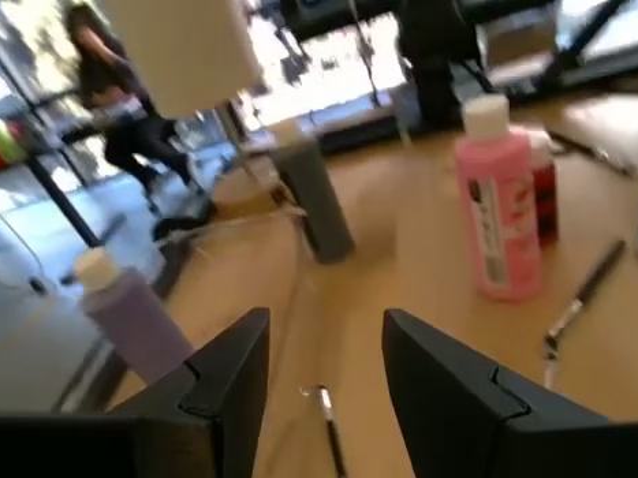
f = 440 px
Fingertips to the grey bottle near <314, 205>, what's the distance?
a. 560 mm
b. 352 mm
b. 352 mm
